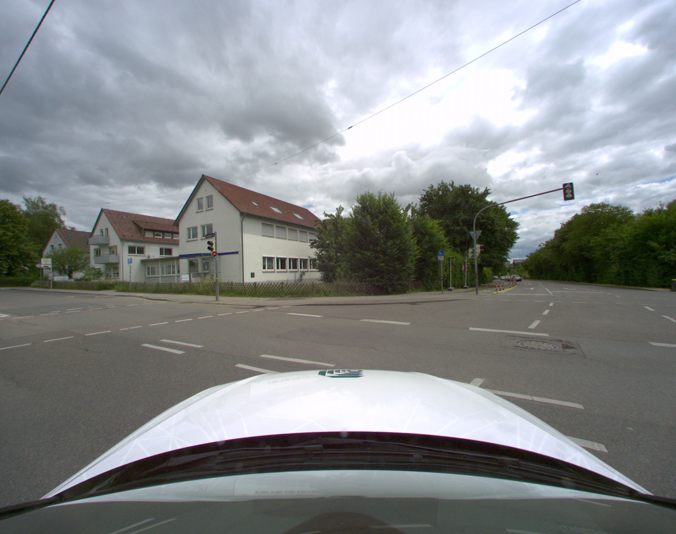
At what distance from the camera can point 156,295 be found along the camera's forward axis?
19614 millimetres

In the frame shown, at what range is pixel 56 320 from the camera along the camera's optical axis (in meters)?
9.61

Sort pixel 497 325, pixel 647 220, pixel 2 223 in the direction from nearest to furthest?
pixel 497 325, pixel 647 220, pixel 2 223

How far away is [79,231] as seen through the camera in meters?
61.1

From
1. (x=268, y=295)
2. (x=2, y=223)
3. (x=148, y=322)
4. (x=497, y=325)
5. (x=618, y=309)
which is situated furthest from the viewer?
(x=2, y=223)

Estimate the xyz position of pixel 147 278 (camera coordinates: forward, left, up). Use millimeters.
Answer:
(38583, 27129, -1553)

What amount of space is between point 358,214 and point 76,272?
6760 cm

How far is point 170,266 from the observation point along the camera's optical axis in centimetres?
3589

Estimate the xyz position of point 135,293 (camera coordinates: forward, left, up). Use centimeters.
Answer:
(2139, 1600, -209)

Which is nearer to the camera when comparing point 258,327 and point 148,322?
point 258,327

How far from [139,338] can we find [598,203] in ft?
198

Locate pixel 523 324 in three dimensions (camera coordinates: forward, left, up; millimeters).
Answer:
(7350, -5003, -1519)

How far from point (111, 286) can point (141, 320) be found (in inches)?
906

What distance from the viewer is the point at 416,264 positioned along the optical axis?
23733 millimetres

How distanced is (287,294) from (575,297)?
16001mm

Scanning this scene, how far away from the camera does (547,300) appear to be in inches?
526

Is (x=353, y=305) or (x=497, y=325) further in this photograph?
(x=353, y=305)

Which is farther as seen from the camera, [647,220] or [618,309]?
[647,220]

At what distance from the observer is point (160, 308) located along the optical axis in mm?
12392

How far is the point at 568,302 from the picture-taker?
12266 mm

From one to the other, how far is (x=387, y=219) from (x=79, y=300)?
66.0ft

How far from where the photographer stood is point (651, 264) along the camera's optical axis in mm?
25216

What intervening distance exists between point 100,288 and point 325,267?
70.9ft
